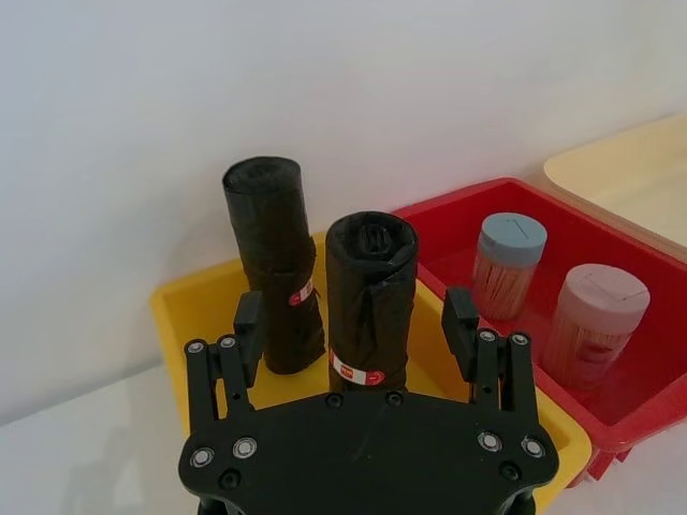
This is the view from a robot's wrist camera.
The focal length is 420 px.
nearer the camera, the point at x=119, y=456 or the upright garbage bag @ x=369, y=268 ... upright garbage bag @ x=369, y=268
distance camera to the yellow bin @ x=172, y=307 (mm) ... 316
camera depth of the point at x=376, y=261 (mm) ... 185
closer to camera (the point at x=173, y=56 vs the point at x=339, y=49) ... point at x=173, y=56
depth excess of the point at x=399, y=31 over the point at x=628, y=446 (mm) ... 95
